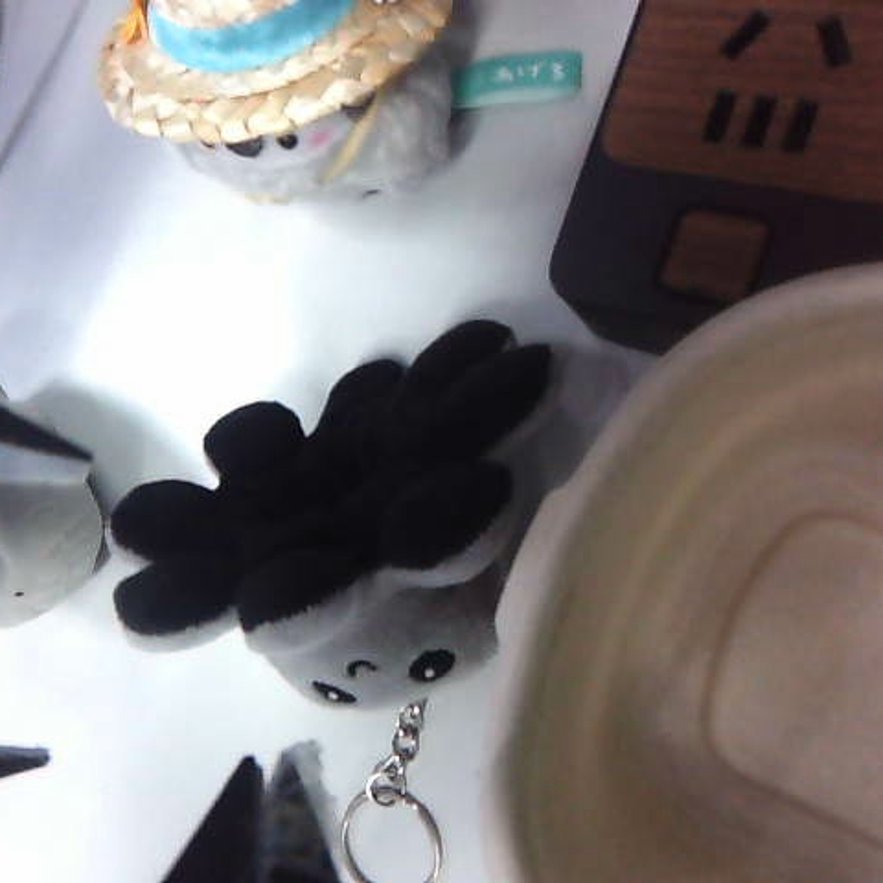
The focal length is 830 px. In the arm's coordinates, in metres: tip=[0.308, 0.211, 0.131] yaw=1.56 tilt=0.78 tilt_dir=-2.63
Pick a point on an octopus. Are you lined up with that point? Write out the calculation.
Octopus: at (352, 499)
Where the gripper would land if lowered vertically: (454, 677)
Offset right in the image ≈ -0.015 m
Offset up in the image ≈ 0.032 m
Image right, in the arm's axes = (cos(yaw), sin(yaw)) = (cos(1.56), sin(1.56)) = (0.011, 1.000)
Image up, in the arm's axes = (-sin(yaw), cos(yaw)) = (-1.000, 0.011)
Move = offset right × image right + offset up × image up = -0.015 × (0.011, 1.000) + 0.032 × (-1.000, 0.011) = (-0.032, -0.015) m
Target = tip + move = (0.308, 0.211) + (-0.032, -0.015) = (0.276, 0.196) m
Length of the move = √((-0.032)² + (-0.015)²) = 0.035 m
Lined up (within 0.02 m)? 0.035 ≥ 0.02, so no
